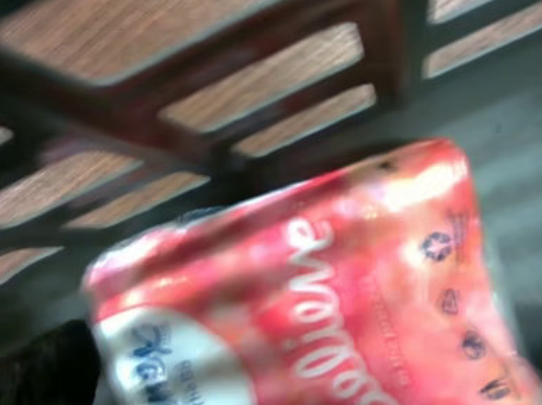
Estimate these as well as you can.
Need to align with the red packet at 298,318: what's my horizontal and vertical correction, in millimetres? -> 5 mm left, 17 mm up
